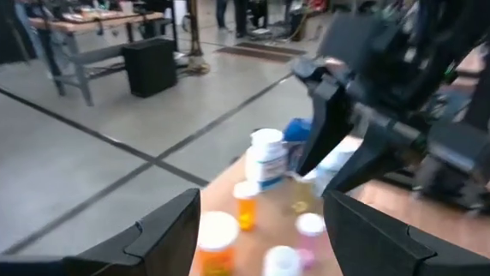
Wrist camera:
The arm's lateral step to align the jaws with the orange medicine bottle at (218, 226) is 3.3 cm to the left.
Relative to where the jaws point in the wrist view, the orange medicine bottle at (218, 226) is 10.0 cm down.
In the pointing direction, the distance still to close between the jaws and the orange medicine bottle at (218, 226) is 12.9 cm.
